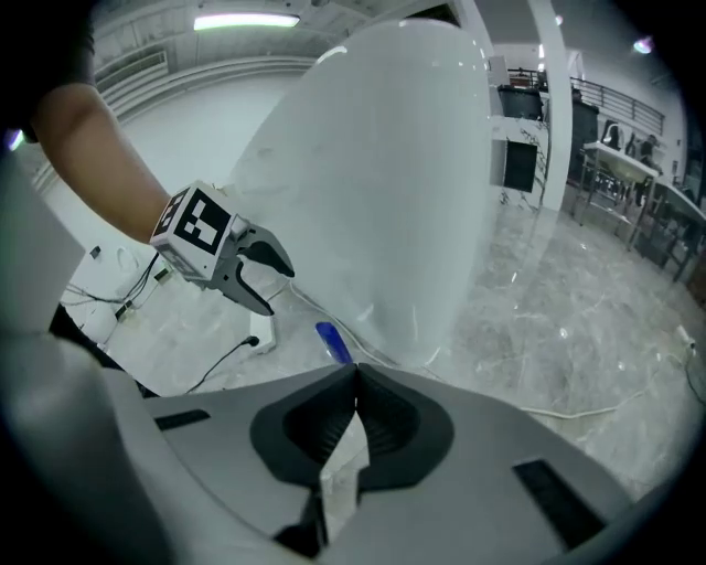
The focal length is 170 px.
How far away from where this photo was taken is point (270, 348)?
1.718ft

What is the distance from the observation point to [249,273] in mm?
977

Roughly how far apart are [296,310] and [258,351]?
0.212 m

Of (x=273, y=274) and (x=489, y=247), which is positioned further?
(x=273, y=274)

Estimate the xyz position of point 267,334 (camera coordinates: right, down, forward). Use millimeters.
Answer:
(-312, 188, 540)

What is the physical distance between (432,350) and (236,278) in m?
0.453

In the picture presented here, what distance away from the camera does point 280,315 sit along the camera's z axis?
0.645 m

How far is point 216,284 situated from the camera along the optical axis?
0.586 ft

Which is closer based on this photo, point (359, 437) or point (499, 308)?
point (359, 437)

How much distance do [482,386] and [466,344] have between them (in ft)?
0.413

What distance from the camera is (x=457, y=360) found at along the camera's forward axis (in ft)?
1.272

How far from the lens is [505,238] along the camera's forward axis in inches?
29.42

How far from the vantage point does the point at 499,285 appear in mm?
532

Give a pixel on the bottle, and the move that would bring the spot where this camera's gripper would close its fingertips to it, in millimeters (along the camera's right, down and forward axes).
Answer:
(333, 341), offset (-39, 74, 237)

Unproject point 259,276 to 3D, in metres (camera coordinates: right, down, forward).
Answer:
(-0.568, -0.034, 0.913)

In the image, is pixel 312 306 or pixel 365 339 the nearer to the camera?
pixel 365 339

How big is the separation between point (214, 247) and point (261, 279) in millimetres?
828

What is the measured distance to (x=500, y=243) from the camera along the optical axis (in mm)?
725
